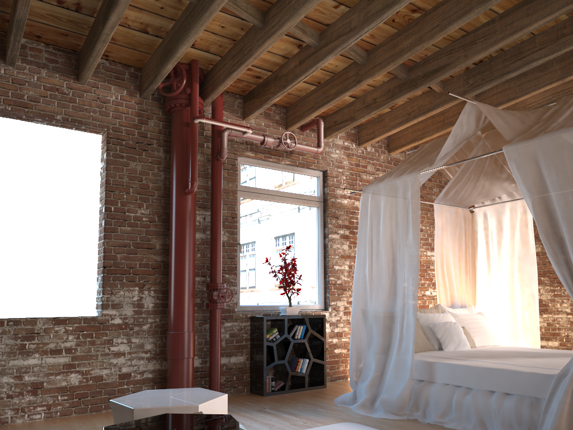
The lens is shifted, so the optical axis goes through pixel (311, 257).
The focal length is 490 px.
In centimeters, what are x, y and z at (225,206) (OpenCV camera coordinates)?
(-95, -57, 548)

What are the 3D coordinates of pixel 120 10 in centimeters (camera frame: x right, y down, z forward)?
(-143, -183, 367)

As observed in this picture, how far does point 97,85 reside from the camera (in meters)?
4.76

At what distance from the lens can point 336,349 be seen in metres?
6.23

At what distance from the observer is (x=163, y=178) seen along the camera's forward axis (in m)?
5.08

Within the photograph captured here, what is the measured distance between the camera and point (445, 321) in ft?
16.9

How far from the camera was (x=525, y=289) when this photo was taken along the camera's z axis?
540 centimetres

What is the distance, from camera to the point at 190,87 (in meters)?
4.98

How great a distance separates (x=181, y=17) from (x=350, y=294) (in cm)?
374

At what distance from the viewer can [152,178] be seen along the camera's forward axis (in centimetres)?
501

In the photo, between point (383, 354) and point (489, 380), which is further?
point (383, 354)

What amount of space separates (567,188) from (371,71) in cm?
233

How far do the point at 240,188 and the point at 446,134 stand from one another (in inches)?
124

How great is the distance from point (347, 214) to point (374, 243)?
1.92 metres

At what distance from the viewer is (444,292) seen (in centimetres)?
560

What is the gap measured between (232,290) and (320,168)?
79.0 inches

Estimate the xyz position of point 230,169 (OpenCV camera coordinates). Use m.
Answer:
(-0.91, -0.99, 5.54)

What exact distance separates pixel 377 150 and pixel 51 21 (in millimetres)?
4205

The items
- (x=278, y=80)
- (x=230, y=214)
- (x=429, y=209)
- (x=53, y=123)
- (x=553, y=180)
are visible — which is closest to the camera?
(x=553, y=180)

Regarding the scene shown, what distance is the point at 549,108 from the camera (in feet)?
13.7

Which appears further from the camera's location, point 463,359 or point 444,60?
point 444,60

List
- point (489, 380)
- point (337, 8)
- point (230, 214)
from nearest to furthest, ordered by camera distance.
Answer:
point (489, 380) < point (337, 8) < point (230, 214)
